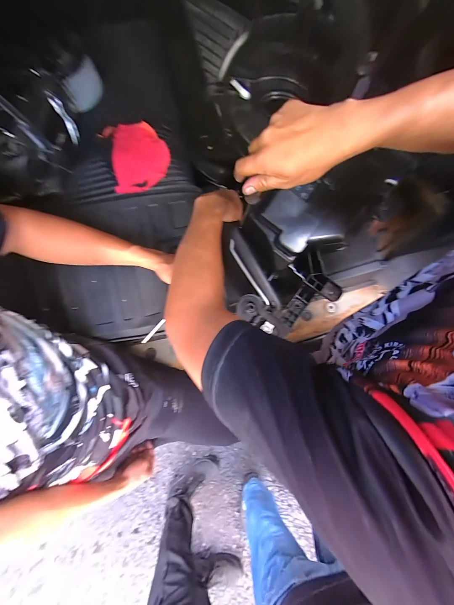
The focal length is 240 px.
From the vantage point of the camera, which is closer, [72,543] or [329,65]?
[329,65]

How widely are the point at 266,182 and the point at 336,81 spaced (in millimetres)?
575

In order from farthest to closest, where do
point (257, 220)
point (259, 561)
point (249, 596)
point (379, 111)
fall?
point (249, 596) > point (259, 561) > point (257, 220) > point (379, 111)

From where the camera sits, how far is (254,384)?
17.5 cm

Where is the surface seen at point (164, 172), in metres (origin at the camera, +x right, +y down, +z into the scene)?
(-0.146, -0.303, 0.552)

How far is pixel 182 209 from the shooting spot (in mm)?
560

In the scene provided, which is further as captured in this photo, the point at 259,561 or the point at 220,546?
the point at 220,546

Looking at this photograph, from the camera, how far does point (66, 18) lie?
680 millimetres

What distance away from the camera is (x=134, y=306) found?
535mm

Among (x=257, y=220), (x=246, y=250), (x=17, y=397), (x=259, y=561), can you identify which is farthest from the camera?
(x=259, y=561)

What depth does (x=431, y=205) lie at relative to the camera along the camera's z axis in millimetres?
663

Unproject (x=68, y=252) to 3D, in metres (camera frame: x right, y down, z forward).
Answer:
(-0.289, -0.091, 0.433)

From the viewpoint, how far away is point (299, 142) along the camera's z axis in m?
0.273

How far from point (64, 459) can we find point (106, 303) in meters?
0.313

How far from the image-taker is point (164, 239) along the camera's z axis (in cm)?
54.5

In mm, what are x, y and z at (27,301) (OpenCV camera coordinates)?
(-432, -2, 514)

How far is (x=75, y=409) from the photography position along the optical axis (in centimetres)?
42.5

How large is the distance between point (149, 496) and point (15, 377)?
4.245ft

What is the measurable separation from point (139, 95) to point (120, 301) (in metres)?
0.806

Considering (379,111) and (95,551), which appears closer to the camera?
(379,111)

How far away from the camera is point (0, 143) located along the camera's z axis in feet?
1.387

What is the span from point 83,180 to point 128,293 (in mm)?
273

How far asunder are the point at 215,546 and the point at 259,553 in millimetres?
659
